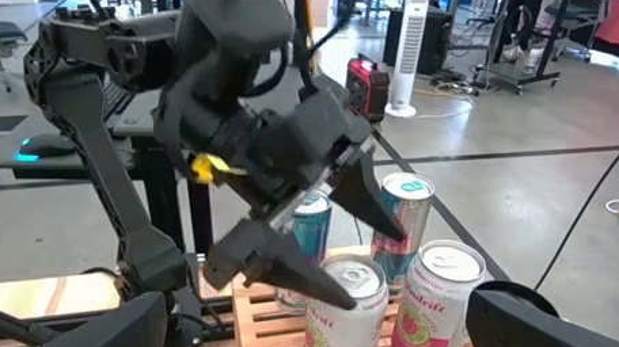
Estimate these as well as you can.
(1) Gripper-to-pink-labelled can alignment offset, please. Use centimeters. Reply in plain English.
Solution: Jog 3.8 cm right and 13.5 cm down.
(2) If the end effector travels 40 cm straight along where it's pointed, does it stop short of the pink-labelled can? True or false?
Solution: False
